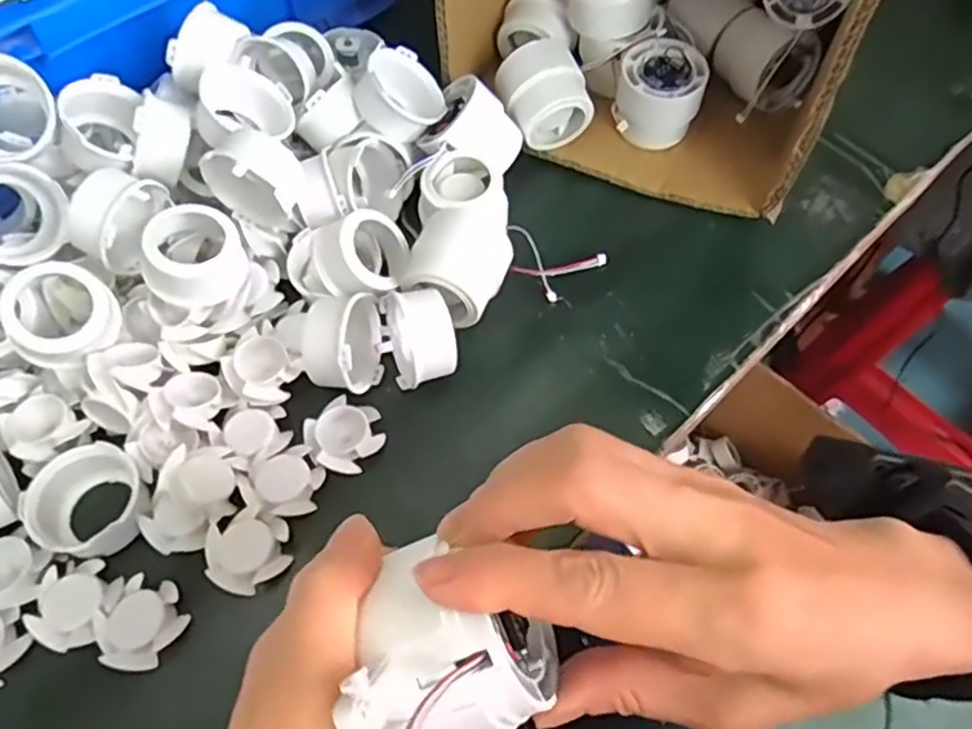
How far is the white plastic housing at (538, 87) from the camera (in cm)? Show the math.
Opposite edges: (519, 47), (572, 140)
True size ≈ 7.2 cm
Size in pixels = sqrt((572 - 519)^2 + (140 - 47)^2) = 107 px
Focal length ≈ 720 px
Distance = focal length * true size / size in pixels = 720 * 7.2 / 107 = 48.4 cm
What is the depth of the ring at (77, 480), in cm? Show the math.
Opposite edges: (20, 501), (147, 500)
True size ≈ 6.4 cm
Size in pixels = sqrt((147 - 20)^2 + (501 - 500)^2) = 127 px
Distance = focal length * true size / size in pixels = 720 * 6.4 / 127 = 36.3 cm
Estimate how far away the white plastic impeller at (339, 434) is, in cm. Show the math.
Opposite edges: (369, 406), (318, 465)
True size ≈ 4.2 cm
Size in pixels = sqrt((369 - 318)^2 + (465 - 406)^2) = 78 px
Distance = focal length * true size / size in pixels = 720 * 4.2 / 78 = 38.8 cm
